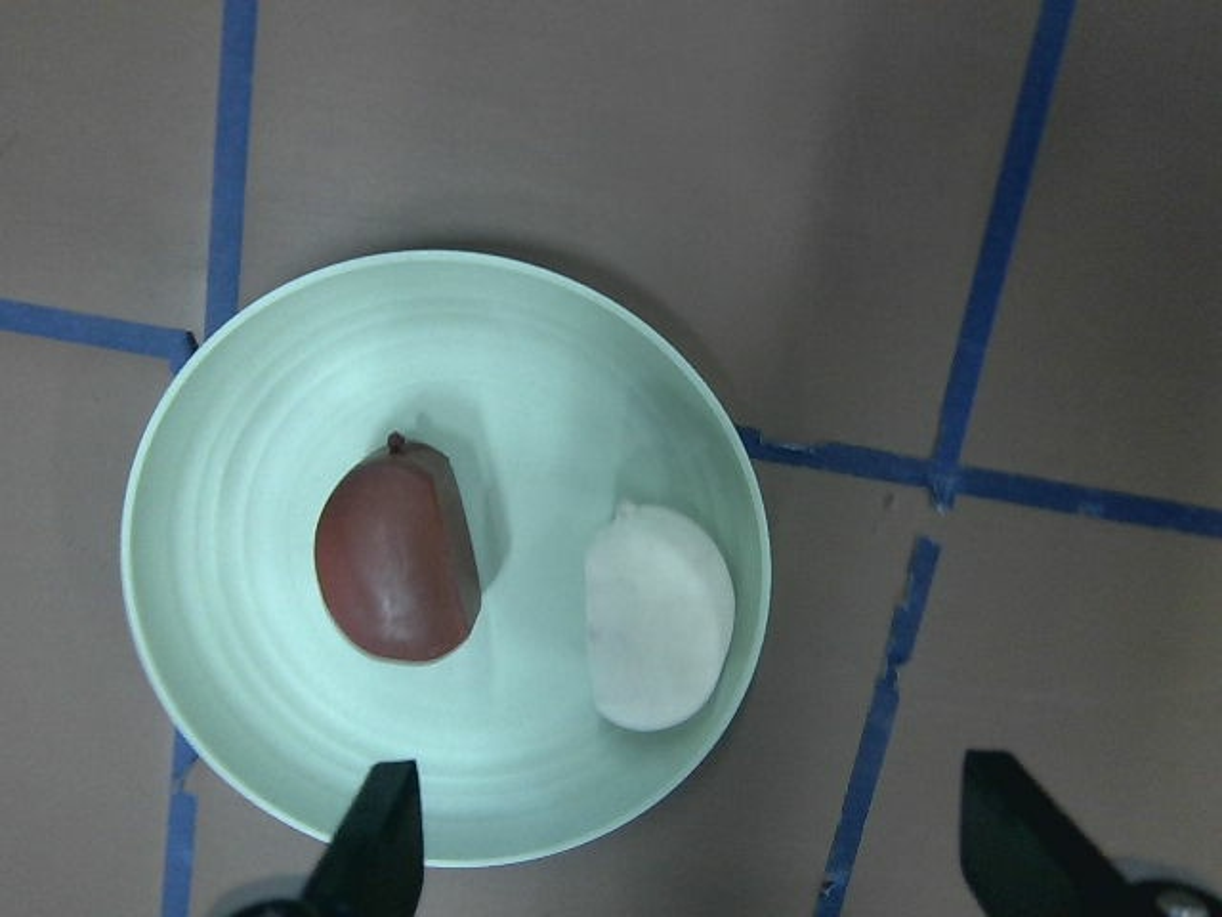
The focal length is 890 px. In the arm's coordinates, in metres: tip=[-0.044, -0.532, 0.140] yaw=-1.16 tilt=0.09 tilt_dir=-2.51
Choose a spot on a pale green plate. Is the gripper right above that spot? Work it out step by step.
Pale green plate: pixel (562, 409)
Going straight down, the gripper lands at: (654, 590)
Error right in the picture ~ -0.027 m
Error up in the picture ~ 0.049 m
Picture right, in the arm's axes = (cos(yaw), sin(yaw)) = (cos(-1.16), sin(-1.16)) = (0.399, -0.917)
Picture up, in the arm's axes = (-sin(yaw), cos(yaw)) = (0.917, 0.399)
Move = error right * picture right + error up * picture up = -0.027 * (0.399, -0.917) + 0.049 * (0.917, 0.399) = (0.034, 0.044) m
Target = tip + move = (-0.044, -0.532) + (0.034, 0.044) = (-0.010, -0.488) m
Distance to move = sqrt(0.034**2 + 0.044**2) = 0.056 m
Lined up (within 0.02 m)? 0.056 >= 0.02, so no
